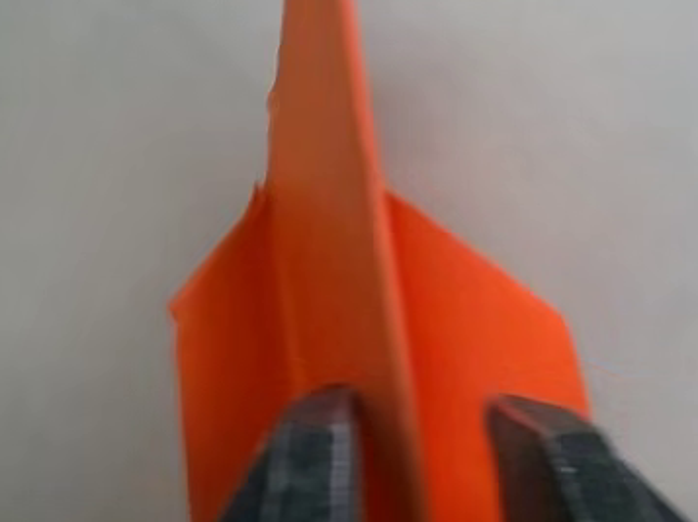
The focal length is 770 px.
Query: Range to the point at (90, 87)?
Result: Approx. 0.125 metres
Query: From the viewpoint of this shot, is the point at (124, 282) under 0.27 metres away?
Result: Yes
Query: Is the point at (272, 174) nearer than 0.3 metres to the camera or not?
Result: Yes
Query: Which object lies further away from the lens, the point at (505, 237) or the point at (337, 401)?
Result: The point at (505, 237)
